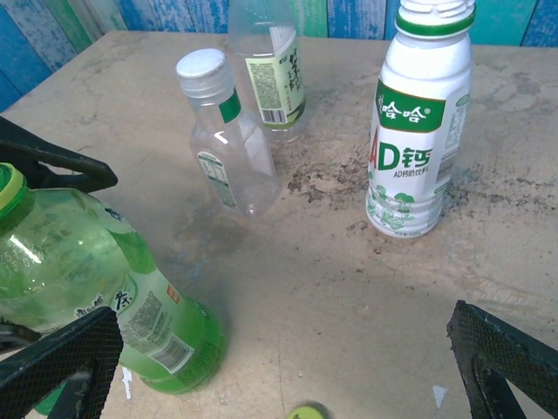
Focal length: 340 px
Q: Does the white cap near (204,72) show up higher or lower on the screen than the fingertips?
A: higher
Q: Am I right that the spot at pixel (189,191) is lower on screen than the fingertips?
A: no
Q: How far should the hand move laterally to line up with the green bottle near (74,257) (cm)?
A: left by 8.8
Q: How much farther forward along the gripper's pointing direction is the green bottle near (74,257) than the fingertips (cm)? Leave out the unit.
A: 4.5
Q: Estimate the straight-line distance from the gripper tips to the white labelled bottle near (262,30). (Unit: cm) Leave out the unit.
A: 29.3
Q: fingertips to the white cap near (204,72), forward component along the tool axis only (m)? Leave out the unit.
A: 0.191
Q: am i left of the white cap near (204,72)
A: no
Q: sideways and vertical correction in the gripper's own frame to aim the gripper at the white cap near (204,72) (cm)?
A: left by 5.8 / up by 4.6
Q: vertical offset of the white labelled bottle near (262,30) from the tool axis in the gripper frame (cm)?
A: up by 7.2
